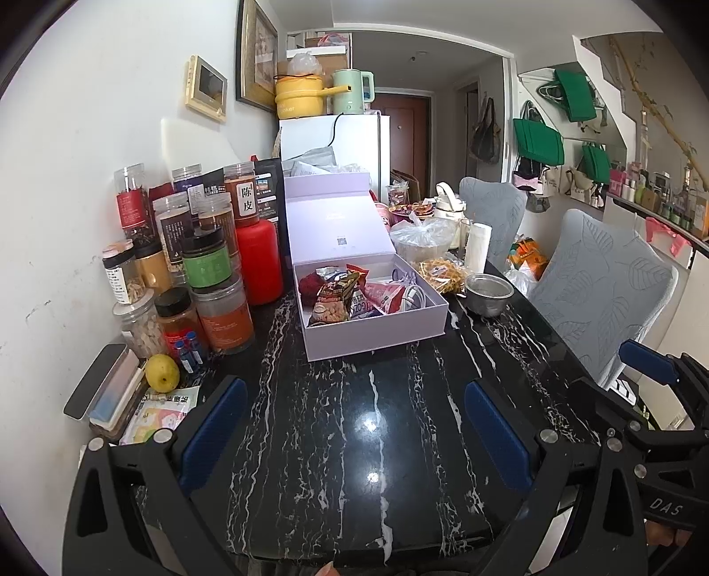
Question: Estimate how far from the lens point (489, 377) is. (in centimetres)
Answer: 33.9

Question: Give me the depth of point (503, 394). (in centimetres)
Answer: 31.0

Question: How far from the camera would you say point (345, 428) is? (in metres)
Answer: 0.285

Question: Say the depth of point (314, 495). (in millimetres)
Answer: 214

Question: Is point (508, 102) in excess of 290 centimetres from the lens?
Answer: nope

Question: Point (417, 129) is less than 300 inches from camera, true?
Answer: yep

